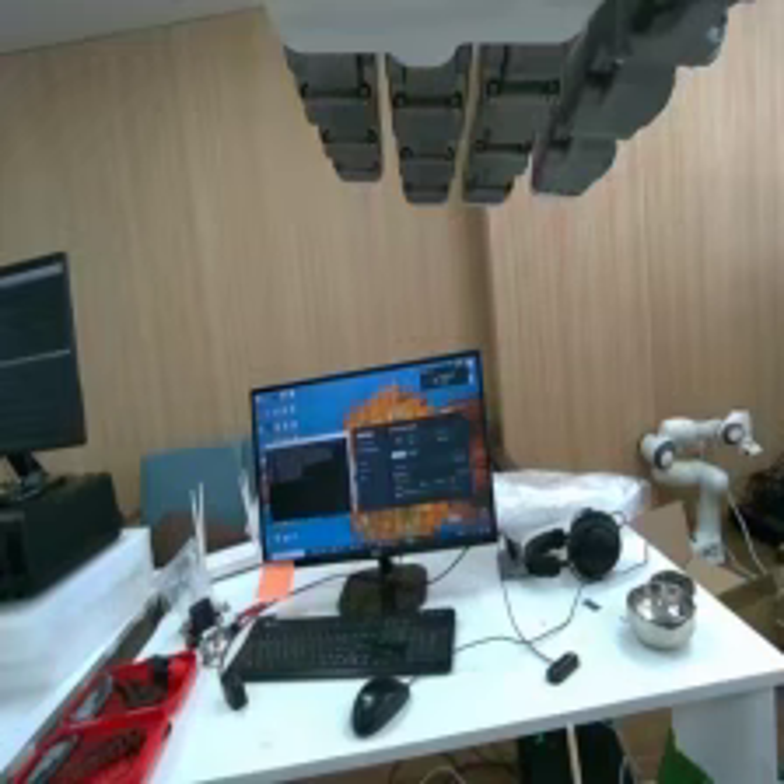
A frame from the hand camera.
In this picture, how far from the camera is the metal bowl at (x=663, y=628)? Estimated at 793 millimetres.
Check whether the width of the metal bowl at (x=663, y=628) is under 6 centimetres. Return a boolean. false
